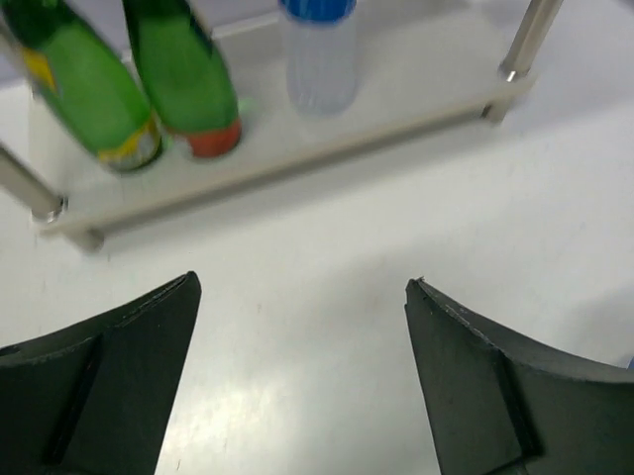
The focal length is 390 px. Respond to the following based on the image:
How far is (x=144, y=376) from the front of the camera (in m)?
0.10

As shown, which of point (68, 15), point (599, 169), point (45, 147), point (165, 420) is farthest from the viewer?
point (599, 169)

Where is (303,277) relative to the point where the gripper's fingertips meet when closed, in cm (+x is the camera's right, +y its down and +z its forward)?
(-0.5, 1.8, 21.6)

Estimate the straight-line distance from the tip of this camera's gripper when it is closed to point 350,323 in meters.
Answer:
0.20

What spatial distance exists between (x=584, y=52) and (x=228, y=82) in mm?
470

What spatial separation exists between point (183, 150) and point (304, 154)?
10.8 cm

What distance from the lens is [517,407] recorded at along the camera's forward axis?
0.216ft

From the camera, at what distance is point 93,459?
0.272ft

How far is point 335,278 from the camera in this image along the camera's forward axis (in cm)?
36.3

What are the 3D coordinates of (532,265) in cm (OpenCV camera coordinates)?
(20.3, 2.4, 36.0)

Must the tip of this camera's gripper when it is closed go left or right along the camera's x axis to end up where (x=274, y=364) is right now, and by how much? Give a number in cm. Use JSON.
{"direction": "left", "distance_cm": 2.9}

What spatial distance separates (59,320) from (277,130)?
27.0 centimetres

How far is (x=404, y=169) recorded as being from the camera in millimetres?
419

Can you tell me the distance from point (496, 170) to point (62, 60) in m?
0.40

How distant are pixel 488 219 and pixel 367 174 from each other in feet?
0.43

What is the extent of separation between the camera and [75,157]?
362 millimetres

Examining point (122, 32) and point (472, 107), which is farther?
point (122, 32)

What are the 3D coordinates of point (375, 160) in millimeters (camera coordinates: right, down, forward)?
(66, -87, 427)

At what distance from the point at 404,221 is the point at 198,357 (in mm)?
232

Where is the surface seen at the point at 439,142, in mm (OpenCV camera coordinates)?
(139, -110, 435)

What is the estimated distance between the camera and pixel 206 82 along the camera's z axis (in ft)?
0.95

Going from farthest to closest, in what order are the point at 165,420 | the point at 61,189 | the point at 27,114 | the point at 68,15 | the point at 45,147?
the point at 27,114 → the point at 45,147 → the point at 61,189 → the point at 68,15 → the point at 165,420

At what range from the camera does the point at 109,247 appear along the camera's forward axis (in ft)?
1.28

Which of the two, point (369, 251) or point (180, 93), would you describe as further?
point (369, 251)

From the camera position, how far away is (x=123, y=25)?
0.50 metres

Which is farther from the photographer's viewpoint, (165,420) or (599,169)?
(599,169)

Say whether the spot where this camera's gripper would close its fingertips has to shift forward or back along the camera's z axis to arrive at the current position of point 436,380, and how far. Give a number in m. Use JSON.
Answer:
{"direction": "back", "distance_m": 0.039}
